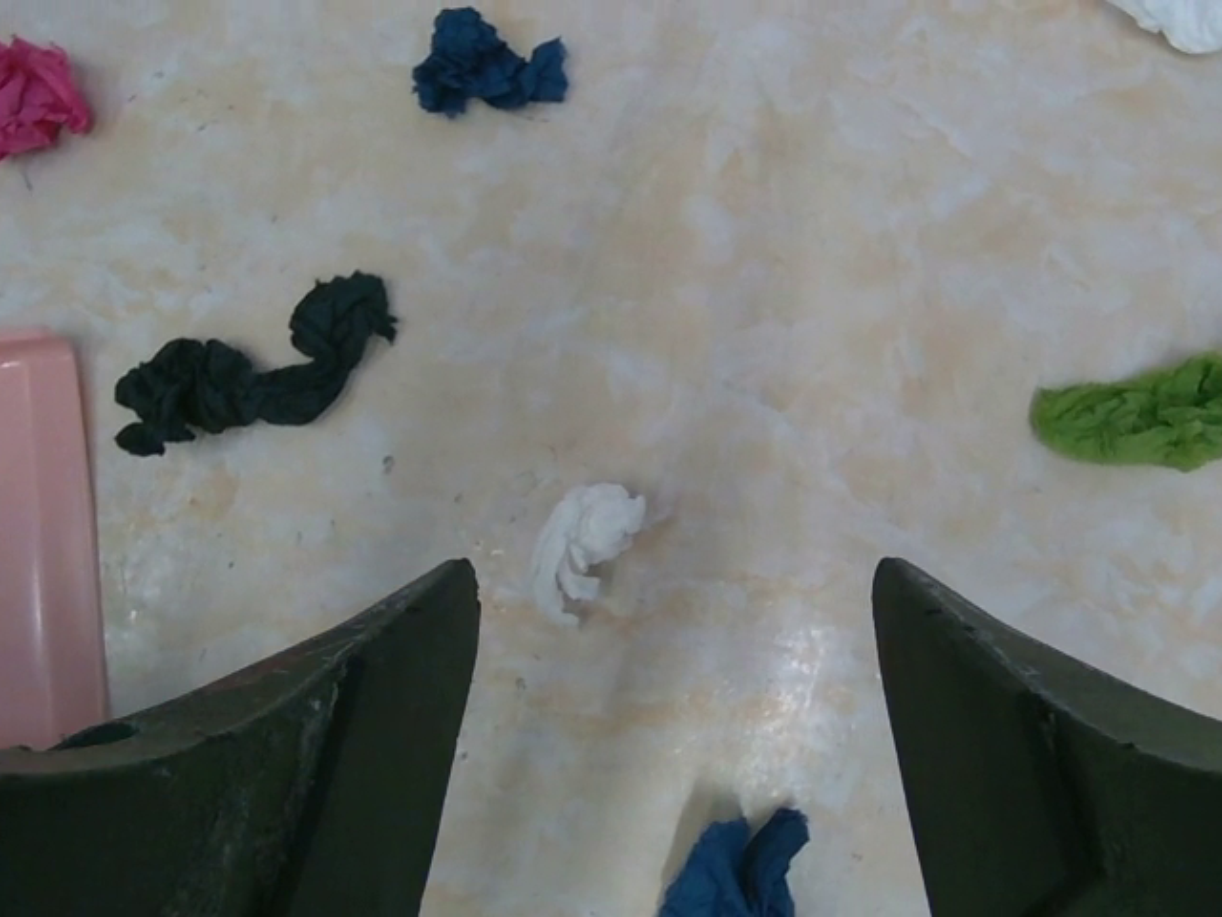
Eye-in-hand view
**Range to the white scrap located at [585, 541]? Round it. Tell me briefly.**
About 25 cm.

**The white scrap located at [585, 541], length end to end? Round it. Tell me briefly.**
Somewhere around 5 cm.

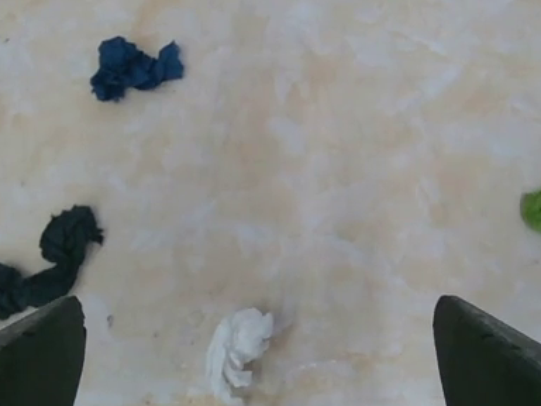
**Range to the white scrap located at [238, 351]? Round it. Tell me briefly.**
About 29 cm.

